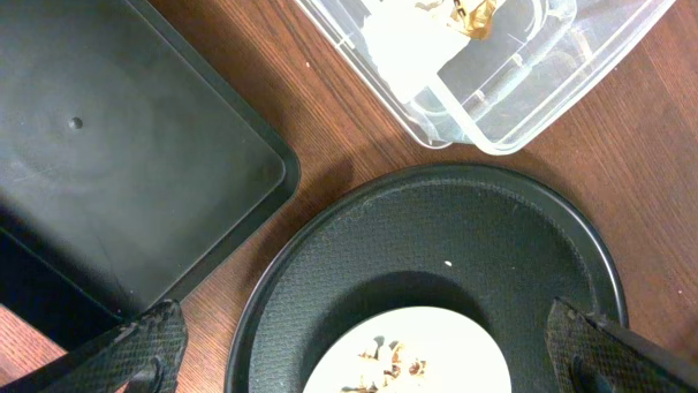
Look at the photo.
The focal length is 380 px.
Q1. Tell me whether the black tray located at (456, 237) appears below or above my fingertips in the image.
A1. above

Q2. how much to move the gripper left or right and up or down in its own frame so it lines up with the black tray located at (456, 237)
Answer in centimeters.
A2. right: 7.6 cm, down: 11.0 cm

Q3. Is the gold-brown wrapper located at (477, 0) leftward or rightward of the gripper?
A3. right

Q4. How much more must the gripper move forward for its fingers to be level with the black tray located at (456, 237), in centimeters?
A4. roughly 20.1 cm

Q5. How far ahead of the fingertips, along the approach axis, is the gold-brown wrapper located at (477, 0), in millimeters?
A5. roughly 225 mm

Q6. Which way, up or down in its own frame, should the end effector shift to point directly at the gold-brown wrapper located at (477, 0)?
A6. up

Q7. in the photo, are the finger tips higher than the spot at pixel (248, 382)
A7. yes

